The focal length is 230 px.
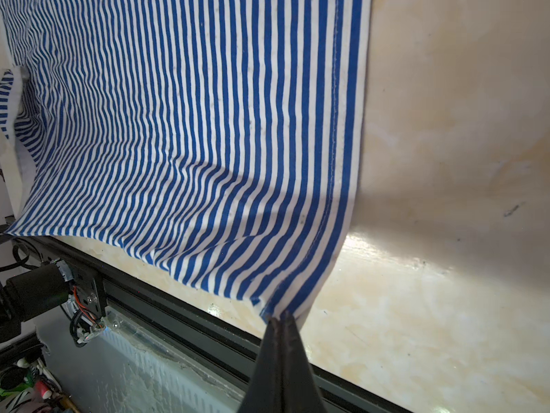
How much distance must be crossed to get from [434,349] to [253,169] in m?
0.152

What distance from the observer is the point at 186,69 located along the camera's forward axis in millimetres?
173

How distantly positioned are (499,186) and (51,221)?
423mm

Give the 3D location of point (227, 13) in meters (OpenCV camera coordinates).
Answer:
(-0.031, -0.119, 0.148)

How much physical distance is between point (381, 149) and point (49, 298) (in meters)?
0.478

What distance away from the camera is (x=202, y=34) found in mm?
160

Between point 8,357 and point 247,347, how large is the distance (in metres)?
0.710

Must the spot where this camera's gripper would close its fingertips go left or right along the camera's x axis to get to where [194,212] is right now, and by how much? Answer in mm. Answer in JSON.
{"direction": "left", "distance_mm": 66}

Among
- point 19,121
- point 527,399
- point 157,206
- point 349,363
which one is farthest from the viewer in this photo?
point 19,121

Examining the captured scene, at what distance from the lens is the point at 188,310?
25.3 centimetres

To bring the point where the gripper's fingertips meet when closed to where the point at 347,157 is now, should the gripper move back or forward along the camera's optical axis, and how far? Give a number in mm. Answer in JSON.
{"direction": "forward", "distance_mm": 36}

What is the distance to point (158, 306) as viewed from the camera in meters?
0.287

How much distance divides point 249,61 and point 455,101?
4.64 inches

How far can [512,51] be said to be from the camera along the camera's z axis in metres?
0.091

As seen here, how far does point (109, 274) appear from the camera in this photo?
0.333m

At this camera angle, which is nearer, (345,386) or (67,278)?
(345,386)

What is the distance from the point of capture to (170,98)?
187mm

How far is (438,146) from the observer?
11.2 cm

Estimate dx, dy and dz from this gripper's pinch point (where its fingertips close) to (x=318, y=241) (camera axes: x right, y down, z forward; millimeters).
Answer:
(25, -27, 48)

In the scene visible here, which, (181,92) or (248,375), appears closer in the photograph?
(181,92)

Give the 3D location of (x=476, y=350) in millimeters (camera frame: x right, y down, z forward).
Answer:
(110, 73, 125)

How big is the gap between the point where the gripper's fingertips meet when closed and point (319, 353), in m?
0.108

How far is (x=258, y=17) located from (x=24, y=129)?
0.411 meters

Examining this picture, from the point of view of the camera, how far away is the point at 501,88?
0.096 m

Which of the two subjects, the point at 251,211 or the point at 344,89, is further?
the point at 251,211

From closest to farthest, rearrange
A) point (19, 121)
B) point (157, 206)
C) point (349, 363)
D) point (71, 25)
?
point (349, 363) → point (157, 206) → point (71, 25) → point (19, 121)

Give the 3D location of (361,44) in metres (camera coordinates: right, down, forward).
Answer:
(0.045, -0.080, 0.117)
